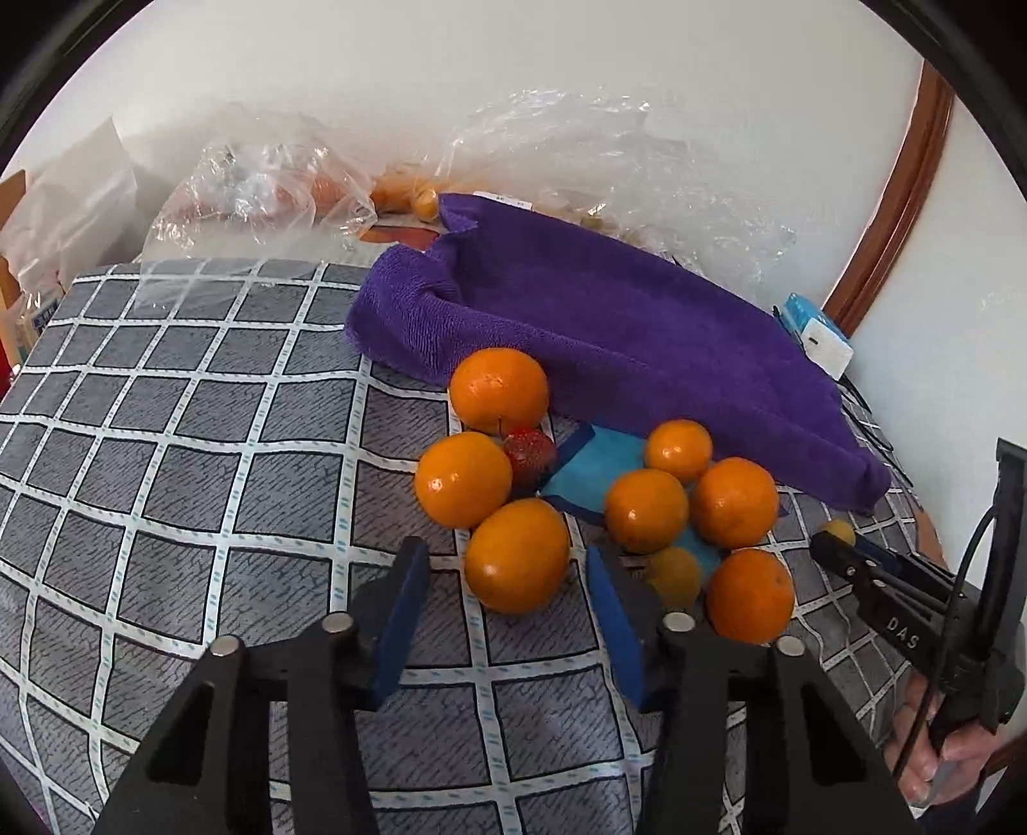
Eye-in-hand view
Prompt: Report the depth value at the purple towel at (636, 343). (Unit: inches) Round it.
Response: 10 inches

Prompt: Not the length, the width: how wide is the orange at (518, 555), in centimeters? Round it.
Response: 4 centimeters

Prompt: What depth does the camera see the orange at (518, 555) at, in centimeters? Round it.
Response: 11 centimeters

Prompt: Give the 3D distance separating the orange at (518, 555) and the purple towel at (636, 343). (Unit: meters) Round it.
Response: 0.19 meters

